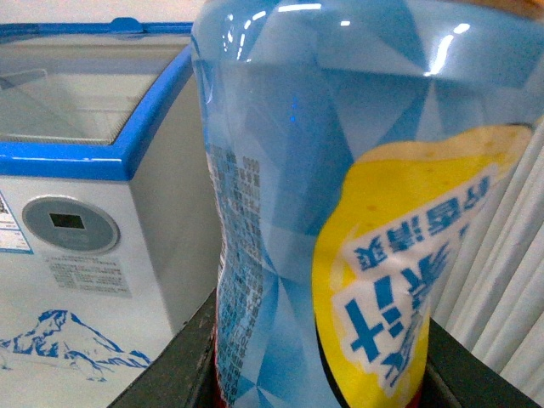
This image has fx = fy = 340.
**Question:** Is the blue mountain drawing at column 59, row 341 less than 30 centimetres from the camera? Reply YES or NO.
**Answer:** NO.

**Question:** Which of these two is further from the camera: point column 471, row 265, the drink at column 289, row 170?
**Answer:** Point column 471, row 265.

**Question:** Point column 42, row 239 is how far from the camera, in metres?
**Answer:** 0.366 metres.

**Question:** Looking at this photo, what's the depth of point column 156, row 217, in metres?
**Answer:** 0.374 metres.

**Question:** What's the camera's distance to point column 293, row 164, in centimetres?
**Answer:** 5.4 centimetres.

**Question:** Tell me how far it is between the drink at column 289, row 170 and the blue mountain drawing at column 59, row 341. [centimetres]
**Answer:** 53.9 centimetres.

